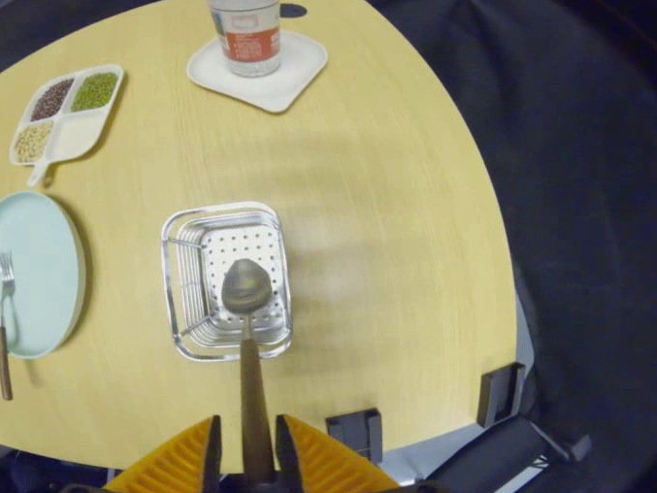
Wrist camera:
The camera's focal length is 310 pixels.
Prompt: depth of pixel (23, 410)
a: 0.297 meters
b: 0.199 meters
Response: b

Prompt: For this image, is pixel (121, 208) less than 0.1 meters away from the camera?
a: Yes
b: No
Response: b

Prompt: What's the depth of the pale green plate seen at (49, 259) in this frame?
a: 0.235 meters
b: 0.152 meters
Response: a

Prompt: Estimate the camera's range to the white coaster seen at (269, 94).
a: 0.554 meters
b: 0.290 meters
Response: b

Prompt: If I'm looking through this camera, how far away is the fork seen at (4, 317)?
a: 0.096 meters
b: 0.210 meters
c: 1.007 meters
d: 0.460 meters
Response: b

Prompt: In three-dimensional space, how far apart are the white coaster seen at (269, 94) and the fork seen at (4, 317)?
a: 1.029 meters
b: 1.583 meters
c: 0.435 meters
d: 0.669 meters
Response: c

Prompt: How far into the scene is pixel (258, 253), counting from the camera?
a: 0.149 meters
b: 0.268 meters
c: 0.083 meters
Response: b

Prompt: Tell me the distance from the viewpoint to pixel (248, 116).
a: 0.291 meters
b: 0.176 meters
Response: a

